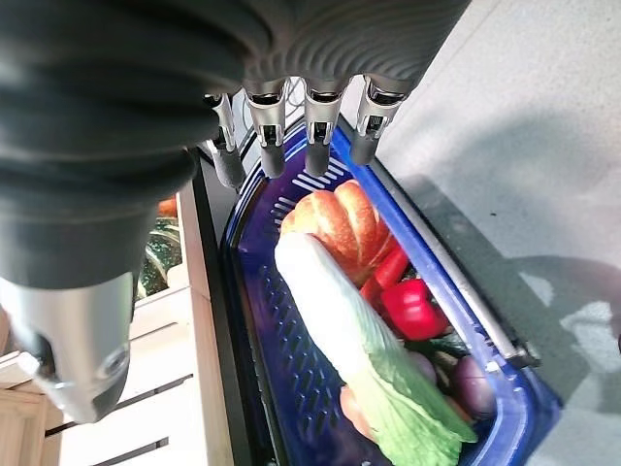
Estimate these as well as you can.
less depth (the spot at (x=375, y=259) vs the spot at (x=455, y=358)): the spot at (x=455, y=358)
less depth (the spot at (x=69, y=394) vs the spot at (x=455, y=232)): the spot at (x=69, y=394)
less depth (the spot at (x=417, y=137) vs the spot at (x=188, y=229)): the spot at (x=188, y=229)
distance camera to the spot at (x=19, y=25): 38 mm
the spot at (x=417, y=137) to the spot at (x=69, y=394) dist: 758 mm
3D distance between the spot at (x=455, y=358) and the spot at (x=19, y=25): 462 mm
